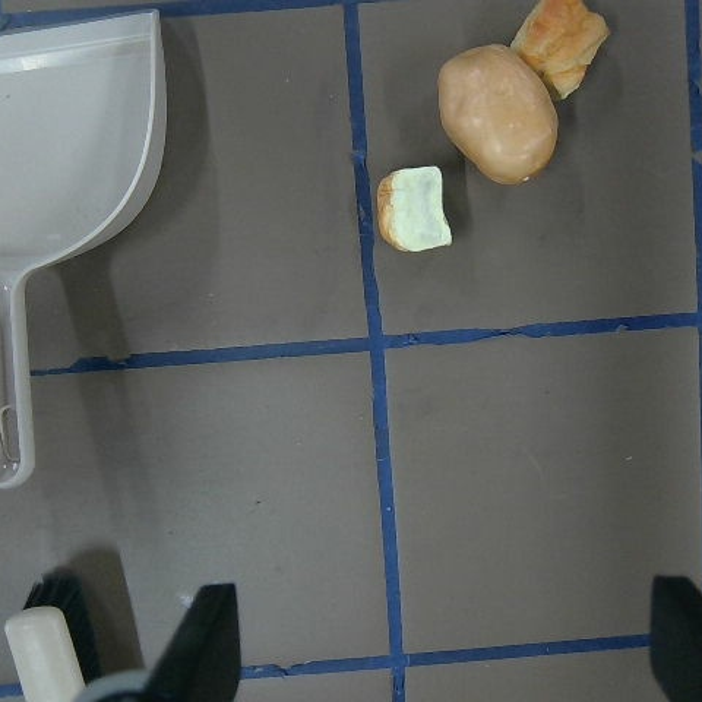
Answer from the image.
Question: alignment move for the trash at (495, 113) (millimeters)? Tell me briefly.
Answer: Translate 52 millimeters right and 173 millimeters up.

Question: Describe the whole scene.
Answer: A grey surface is divided into sections by strips of blue tape, with a smooth tan rounded object and two smaller bread-like pieces near the top right. A white dustpan sits at the left edge, and a white-backed brush with dark bristles is at the bottom left. Two dark gripper fingers show at the bottom of the view.

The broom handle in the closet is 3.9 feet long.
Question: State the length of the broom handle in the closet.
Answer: 3.9 feet

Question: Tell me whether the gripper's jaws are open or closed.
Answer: The gripper's jaws are open, with a wide gap between them.

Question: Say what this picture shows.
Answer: A gripper's view of a grey surface marked with blue tape lines, with a white dustpan, part of a brush and a few food-like items on it.

